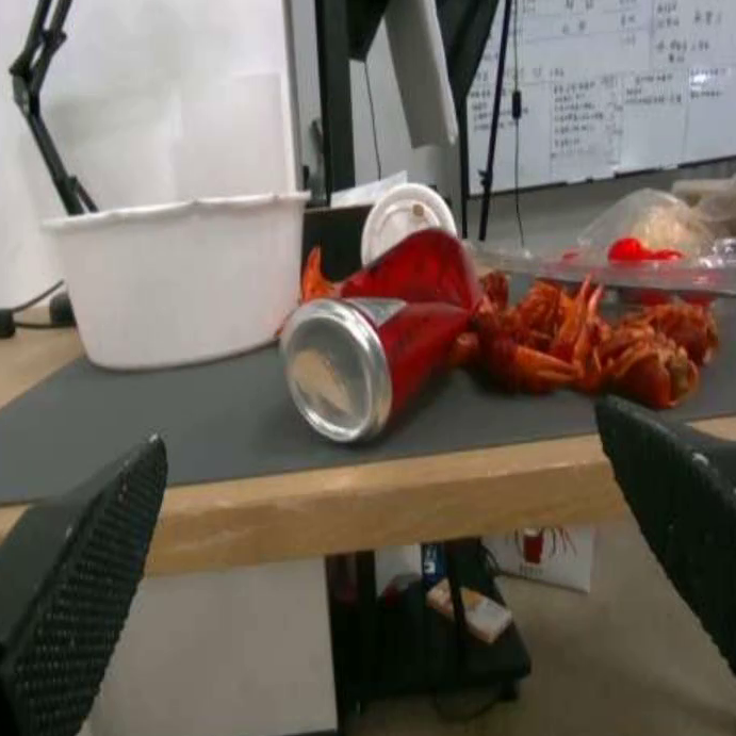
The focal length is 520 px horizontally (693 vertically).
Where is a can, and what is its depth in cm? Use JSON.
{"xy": [360, 355], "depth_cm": 21.9}
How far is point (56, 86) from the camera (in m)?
0.78
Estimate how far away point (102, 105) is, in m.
0.79
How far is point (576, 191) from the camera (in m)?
2.60
